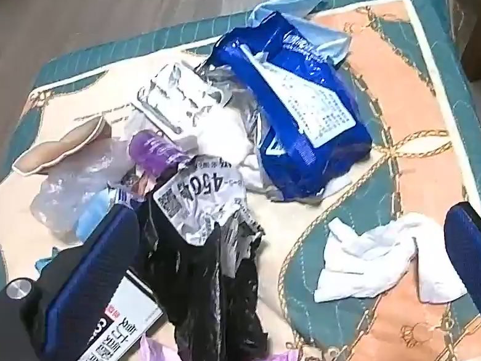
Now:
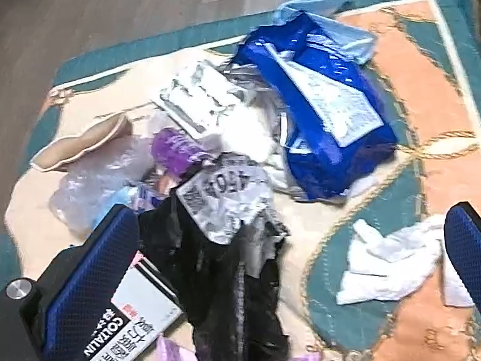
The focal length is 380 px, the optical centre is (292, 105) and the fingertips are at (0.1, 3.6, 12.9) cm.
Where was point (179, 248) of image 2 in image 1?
[156, 251]
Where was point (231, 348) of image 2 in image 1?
[209, 347]
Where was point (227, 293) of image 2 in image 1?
[205, 294]
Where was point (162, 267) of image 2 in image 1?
[142, 269]
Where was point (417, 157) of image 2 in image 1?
[391, 156]
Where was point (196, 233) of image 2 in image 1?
[172, 235]
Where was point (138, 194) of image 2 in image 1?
[117, 197]
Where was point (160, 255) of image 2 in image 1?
[140, 257]
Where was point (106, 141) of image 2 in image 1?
[85, 144]
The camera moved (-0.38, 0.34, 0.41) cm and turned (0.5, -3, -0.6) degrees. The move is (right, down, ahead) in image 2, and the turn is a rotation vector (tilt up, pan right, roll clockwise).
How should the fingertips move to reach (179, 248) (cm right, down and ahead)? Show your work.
Same point in image 1: (156, 251)
Lens distortion: too large to triangulate
Depth ≈ 17.7 cm
Right of the camera ≈ -5.7 cm
Down from the camera ≈ 7.3 cm
From the fingertips = (right, down, depth) - fingertips = (-5.7, 7.3, 17.7) - (0.1, 3.6, 12.9) = (-5.8, 3.7, 4.8) cm
Would the fingertips close on that exact spot? no
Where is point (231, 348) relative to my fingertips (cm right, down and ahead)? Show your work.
Same point in image 1: (209, 347)
Lens distortion: too large to triangulate
Depth ≈ 15.0 cm
Right of the camera ≈ -2.9 cm
Down from the camera ≈ 11.4 cm
From the fingertips = (right, down, depth) - fingertips = (-2.9, 11.4, 15.0) - (0.1, 3.6, 12.9) = (-3.0, 7.8, 2.1) cm
Would the fingertips close on that exact spot? no
